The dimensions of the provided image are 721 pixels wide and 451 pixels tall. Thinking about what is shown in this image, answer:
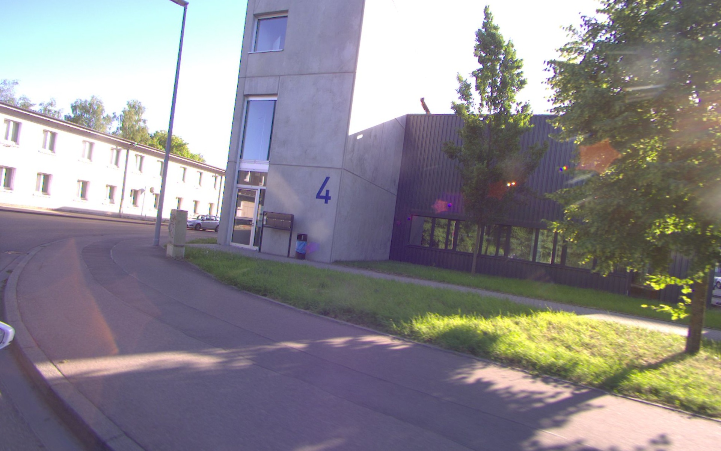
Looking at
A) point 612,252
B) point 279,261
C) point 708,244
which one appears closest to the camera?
point 708,244

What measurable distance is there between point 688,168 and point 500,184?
31.6 ft

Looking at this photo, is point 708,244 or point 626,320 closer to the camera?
point 708,244

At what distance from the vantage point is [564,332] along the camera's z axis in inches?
261

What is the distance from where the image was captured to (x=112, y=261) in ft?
30.9

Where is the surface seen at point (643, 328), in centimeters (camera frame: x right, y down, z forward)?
(599, 190, 788)

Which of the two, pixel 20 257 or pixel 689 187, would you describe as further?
pixel 20 257

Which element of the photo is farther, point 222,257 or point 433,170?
point 433,170

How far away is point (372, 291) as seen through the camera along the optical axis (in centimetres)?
859

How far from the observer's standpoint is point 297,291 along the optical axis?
7315mm

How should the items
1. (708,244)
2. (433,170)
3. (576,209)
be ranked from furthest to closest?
(433,170), (576,209), (708,244)

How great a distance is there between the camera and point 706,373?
5.19 m

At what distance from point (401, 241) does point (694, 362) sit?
14.8 m

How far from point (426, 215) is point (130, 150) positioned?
2782 centimetres

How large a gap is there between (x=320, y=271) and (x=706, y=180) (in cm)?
859

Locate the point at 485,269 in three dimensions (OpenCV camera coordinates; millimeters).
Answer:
(6127, 1635, 18418)

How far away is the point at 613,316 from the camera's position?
9458 mm

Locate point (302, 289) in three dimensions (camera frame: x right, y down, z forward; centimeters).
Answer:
(-121, 106, 758)

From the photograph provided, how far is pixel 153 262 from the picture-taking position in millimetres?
9945

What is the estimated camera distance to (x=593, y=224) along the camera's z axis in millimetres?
6399

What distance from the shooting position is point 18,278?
6415 millimetres

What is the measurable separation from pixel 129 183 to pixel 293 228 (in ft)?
85.9

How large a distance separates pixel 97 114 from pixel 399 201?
63.7 m
